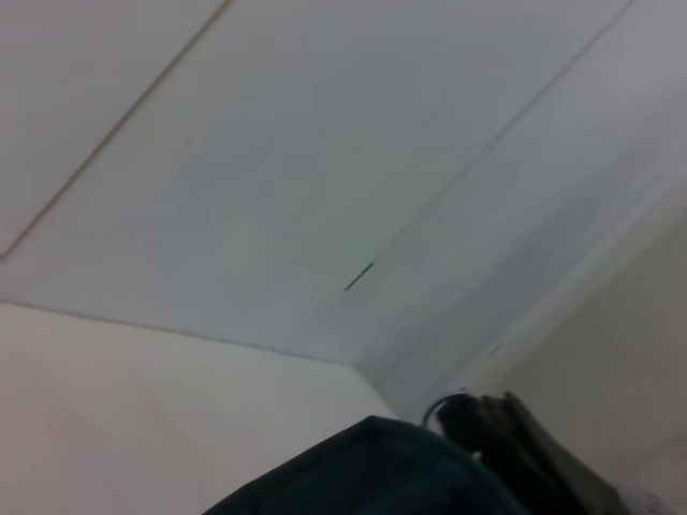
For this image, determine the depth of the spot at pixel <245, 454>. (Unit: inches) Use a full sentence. The range from the camera to the spot at pixel <245, 454> is 20.2 in.
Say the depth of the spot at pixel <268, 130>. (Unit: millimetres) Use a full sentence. Measured from the camera, the spot at pixel <268, 130> is 447 mm away.
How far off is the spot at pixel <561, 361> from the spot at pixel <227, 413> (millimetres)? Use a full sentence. A straight line from the spot at pixel <227, 413> to the spot at pixel <561, 361> would be 1196 mm long.
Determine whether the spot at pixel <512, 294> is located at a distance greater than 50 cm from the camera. Yes.
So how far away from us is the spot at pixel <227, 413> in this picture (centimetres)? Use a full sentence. The camera is separated from the spot at pixel <227, 413> by 53.9 cm.
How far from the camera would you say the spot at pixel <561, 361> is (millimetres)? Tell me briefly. The depth of the spot at pixel <561, 361> is 1555 mm.
